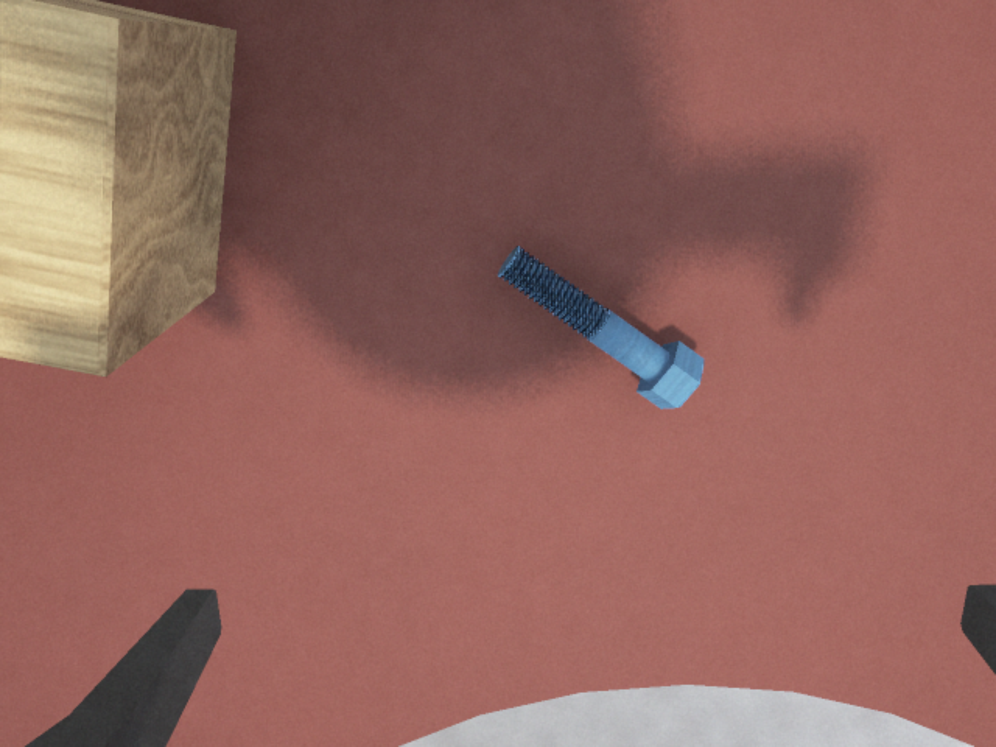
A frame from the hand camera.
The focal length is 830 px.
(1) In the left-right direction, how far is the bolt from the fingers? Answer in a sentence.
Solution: The left-right offset of the bolt with respect to the end effector is 1.0 centimeters to the right.
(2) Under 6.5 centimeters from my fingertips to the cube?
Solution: Nope.
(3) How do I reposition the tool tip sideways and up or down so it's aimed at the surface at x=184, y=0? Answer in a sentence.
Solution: You point straight at the surface at x=184, y=0 after moving 7.4 centimeters to the left and 8.5 centimeters up.
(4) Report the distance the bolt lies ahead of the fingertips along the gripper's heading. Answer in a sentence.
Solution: Depth-wise, along the approach, the bolt lies in front of the fingers by 6.5 centimeters.
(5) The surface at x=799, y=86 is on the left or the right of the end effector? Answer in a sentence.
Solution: The side of the gripper that the surface at x=799, y=86 is on is the right.
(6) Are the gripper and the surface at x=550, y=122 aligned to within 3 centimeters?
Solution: Nope.
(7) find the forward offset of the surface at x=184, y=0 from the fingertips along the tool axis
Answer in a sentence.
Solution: In the gripper's forward direction, the gap from the tips to the surface at x=184, y=0 measures 7.3 centimeters.
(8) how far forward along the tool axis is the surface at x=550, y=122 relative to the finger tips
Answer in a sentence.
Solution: Looking down the gripper's axis, the fingertips are behind the surface at x=550, y=122 by 7.4 centimeters.
